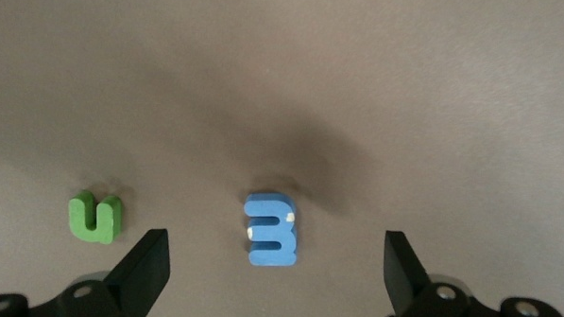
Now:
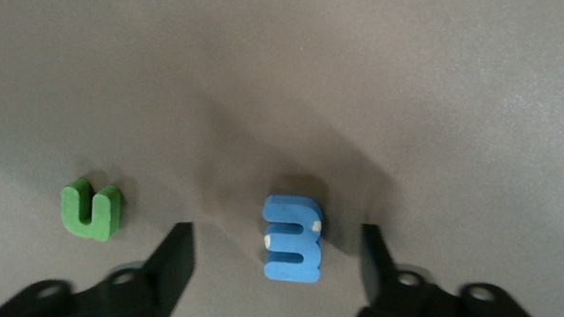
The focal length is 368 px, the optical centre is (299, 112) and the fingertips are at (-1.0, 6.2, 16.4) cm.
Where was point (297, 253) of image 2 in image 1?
[276, 241]
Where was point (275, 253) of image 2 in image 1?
[257, 242]
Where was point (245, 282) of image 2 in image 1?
[233, 270]
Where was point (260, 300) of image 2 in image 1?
[247, 284]
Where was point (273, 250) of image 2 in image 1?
[255, 240]
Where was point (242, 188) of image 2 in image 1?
[225, 190]
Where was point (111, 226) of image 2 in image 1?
[113, 230]
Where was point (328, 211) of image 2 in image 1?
[299, 203]
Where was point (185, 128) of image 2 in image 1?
[173, 141]
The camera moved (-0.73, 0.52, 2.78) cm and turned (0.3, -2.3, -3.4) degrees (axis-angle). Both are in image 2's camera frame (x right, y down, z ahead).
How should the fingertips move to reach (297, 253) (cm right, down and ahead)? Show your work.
Match in image 1: (276, 241)
Lens distortion: small
Corrected for the turn = (276, 241) rotated by (-0.3, 2.3, 3.4) degrees = (283, 242)
Parallax in x = 283 - 297 = -14 px
Pixels from centre = 283 - 299 = -16 px
Depth = (focal length * move right - pixels from centre * move ahead) / parallax = (368 * (-0.73) - (-16) * 2.78) / (-14) = (-268.64 - (-44.48)) / (-14) = -224.16 / (-14) = 16.0 cm
Right of the camera = (x - centre x) * depth / focal length = (297 - 299) * 16.0 / 368 = -0.1 cm
Down from the camera = (y - centre y) * depth / focal length = (253 - 112) * 16.0 / 368 = 6.1 cm
From the fingertips = (right, down, depth) - fingertips = (-0.1, 6.1, 16.0) - (-1.0, 6.2, 16.4) = (0.9, -0.1, -0.4) cm
Between the fingers? yes
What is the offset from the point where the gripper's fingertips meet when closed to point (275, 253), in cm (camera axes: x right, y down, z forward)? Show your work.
Match in image 1: (257, 242)
Lens distortion: small, but the point shifts too little to triangulate reliably
Depth by eye: about 15.3 cm
Right of the camera = (x - centre x) * depth / focal length = (275 - 299) * 15.3 / 368 = -1.0 cm
Down from the camera = (y - centre y) * depth / focal length = (253 - 112) * 15.3 / 368 = 5.9 cm
From the fingertips = (right, down, depth) - fingertips = (-1.0, 5.9, 15.3) - (-1.0, 6.2, 16.4) = (0.0, -0.3, -1.1) cm
Between the fingers? yes
